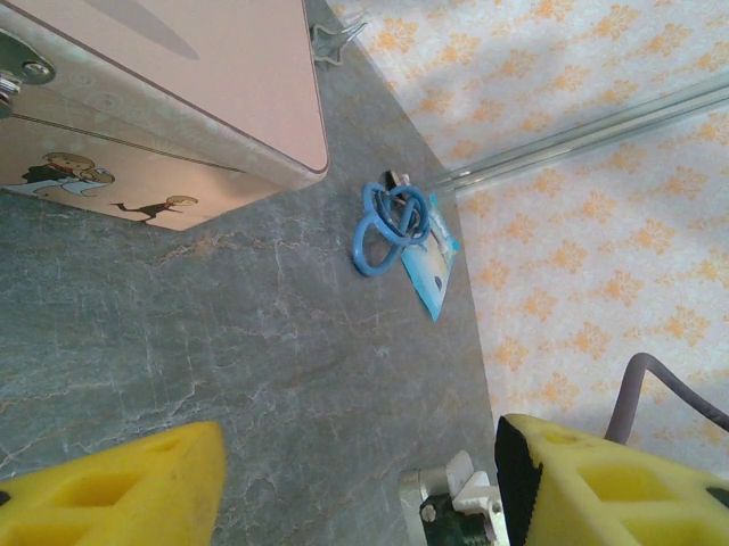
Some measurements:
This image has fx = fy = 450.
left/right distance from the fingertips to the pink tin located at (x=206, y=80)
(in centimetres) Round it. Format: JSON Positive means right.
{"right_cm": -5}
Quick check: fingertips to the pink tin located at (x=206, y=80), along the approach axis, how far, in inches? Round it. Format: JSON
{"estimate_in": 3}
